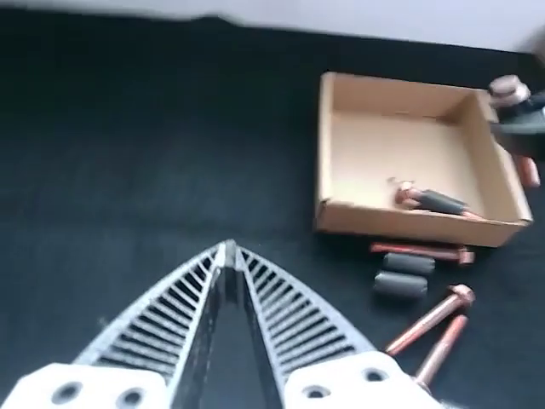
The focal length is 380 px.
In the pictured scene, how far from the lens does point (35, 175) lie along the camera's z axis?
15.86 inches

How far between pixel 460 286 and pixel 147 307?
263 mm

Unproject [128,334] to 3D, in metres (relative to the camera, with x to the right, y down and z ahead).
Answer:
(-0.034, 0.031, 0.091)

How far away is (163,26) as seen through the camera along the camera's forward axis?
0.664 meters

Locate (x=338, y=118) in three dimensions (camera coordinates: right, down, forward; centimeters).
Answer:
(7.9, -10.2, 47.0)

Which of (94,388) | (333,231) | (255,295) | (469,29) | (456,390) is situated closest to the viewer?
(94,388)

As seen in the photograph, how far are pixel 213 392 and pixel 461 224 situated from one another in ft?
0.762

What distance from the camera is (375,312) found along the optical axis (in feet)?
0.935

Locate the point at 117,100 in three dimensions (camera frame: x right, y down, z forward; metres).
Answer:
(-0.205, -0.134, 0.509)

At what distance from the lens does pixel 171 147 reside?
43.3 cm

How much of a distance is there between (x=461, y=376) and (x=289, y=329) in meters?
0.212

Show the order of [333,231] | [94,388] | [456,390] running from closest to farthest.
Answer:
[94,388] < [456,390] < [333,231]

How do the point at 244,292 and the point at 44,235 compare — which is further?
the point at 44,235

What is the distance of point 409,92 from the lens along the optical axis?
0.457 m

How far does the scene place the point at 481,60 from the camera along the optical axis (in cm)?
57.9

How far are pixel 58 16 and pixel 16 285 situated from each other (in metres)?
0.543

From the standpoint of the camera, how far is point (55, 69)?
0.569 meters

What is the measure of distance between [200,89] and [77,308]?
1.097ft

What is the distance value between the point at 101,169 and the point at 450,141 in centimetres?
38.1

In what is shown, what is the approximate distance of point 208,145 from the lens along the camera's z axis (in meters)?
0.436

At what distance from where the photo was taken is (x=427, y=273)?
1.011ft

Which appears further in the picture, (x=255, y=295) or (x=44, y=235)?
(x=44, y=235)
